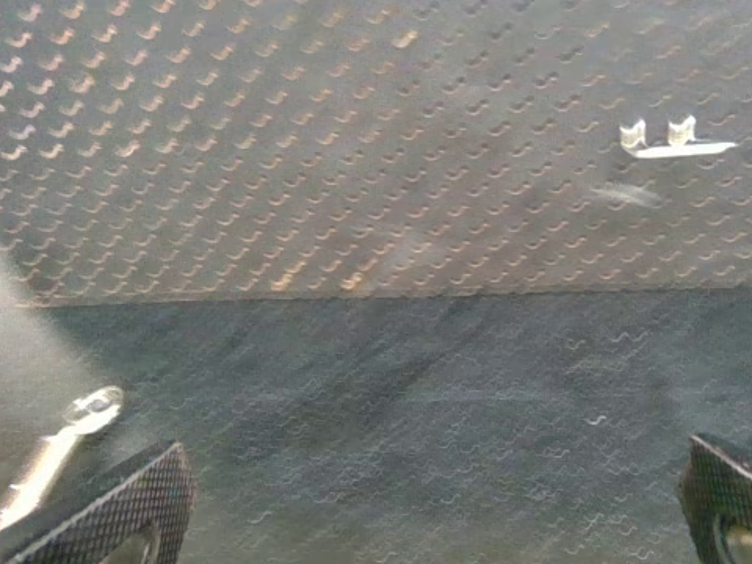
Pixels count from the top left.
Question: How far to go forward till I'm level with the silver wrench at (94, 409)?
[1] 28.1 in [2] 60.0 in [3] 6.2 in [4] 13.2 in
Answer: 3

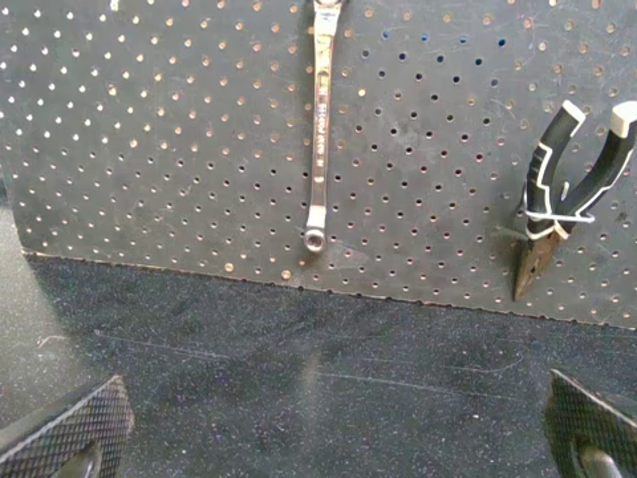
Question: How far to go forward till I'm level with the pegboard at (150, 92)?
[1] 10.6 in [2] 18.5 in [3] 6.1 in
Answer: 1

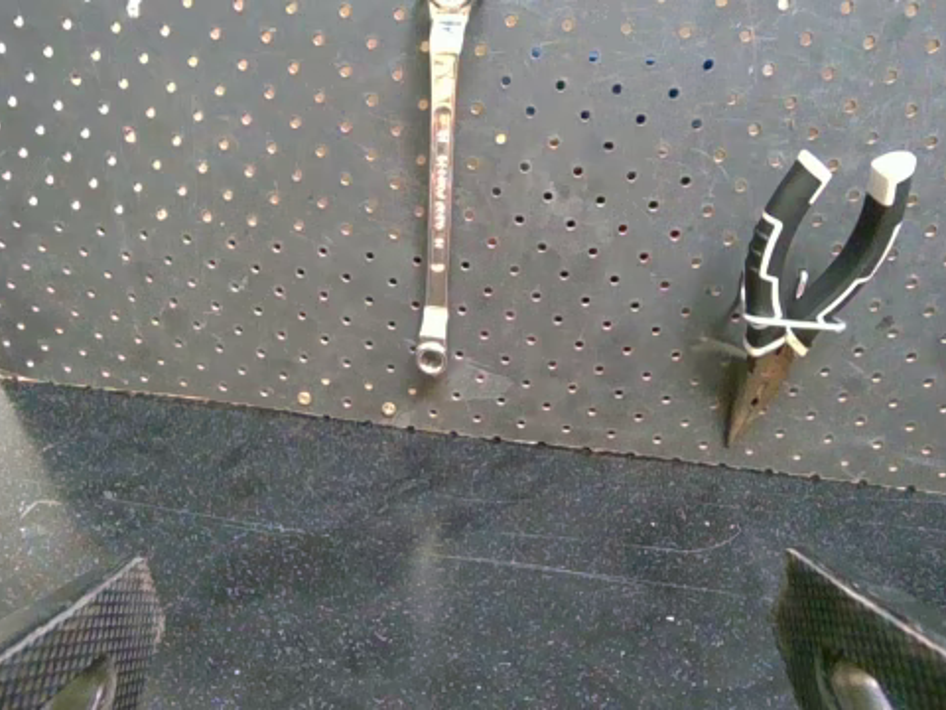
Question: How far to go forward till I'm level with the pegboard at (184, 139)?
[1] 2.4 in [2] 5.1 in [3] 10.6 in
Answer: 3

